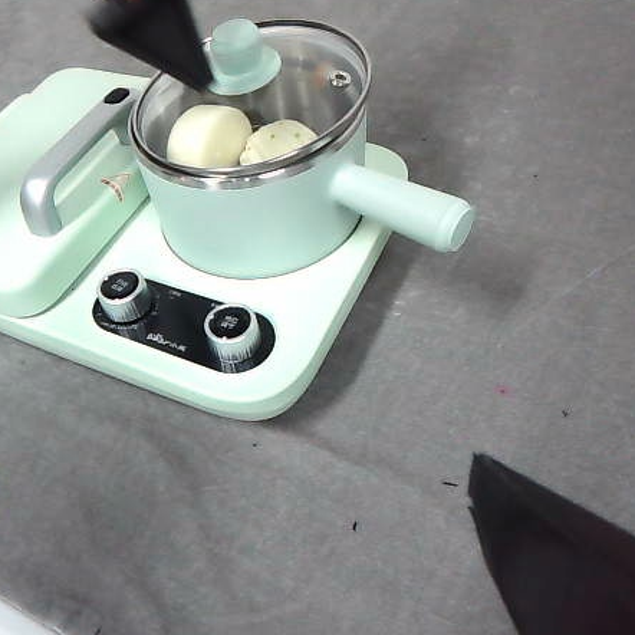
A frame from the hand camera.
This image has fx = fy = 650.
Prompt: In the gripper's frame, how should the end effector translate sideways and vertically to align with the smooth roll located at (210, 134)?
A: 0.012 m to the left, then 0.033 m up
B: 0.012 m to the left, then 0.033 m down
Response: A

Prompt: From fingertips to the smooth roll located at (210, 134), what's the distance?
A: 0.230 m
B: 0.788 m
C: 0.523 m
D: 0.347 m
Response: D

